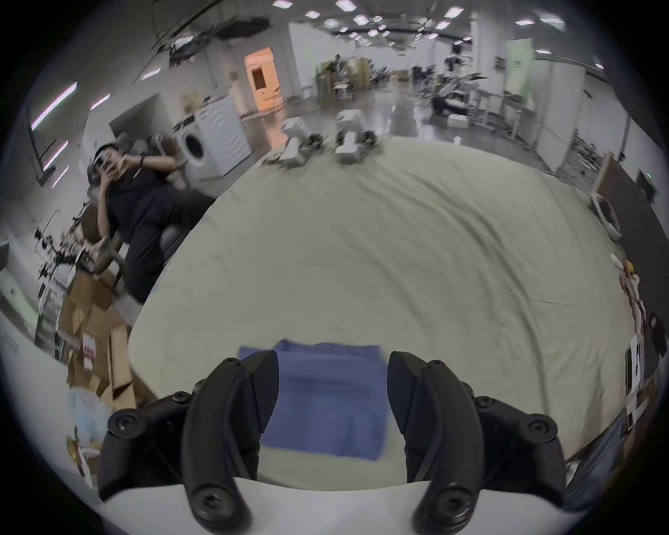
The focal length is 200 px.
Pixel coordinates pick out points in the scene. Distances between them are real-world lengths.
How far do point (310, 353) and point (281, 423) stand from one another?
114mm

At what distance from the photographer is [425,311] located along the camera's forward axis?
0.985 ft

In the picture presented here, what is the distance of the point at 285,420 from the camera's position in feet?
0.70

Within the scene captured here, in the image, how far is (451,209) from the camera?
43.1 centimetres

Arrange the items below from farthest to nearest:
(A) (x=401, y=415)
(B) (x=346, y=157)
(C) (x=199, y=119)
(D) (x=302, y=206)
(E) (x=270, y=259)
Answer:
1. (C) (x=199, y=119)
2. (B) (x=346, y=157)
3. (D) (x=302, y=206)
4. (E) (x=270, y=259)
5. (A) (x=401, y=415)

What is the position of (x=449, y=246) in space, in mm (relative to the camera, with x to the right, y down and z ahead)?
(241, -46, 369)

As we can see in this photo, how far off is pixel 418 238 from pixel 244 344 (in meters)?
0.40

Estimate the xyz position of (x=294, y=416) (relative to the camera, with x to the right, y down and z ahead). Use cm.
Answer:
(-5.5, 20.2, 21.8)

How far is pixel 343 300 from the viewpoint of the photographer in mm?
335

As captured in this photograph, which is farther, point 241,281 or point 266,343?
point 241,281

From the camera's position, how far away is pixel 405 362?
0.298ft

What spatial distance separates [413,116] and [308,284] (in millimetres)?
3825

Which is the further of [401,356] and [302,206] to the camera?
[302,206]

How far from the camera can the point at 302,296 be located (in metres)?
0.35

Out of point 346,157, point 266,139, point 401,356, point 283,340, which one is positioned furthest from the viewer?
point 266,139

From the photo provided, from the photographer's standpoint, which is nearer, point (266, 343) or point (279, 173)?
point (266, 343)

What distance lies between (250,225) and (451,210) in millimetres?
528

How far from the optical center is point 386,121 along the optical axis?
2545 mm

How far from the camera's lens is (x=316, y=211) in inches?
19.19

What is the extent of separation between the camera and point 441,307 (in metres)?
0.30

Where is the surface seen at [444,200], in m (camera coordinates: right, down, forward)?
(0.290, -0.179, 0.454)

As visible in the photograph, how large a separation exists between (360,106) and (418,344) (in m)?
4.85

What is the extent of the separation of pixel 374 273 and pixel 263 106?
7.43 metres
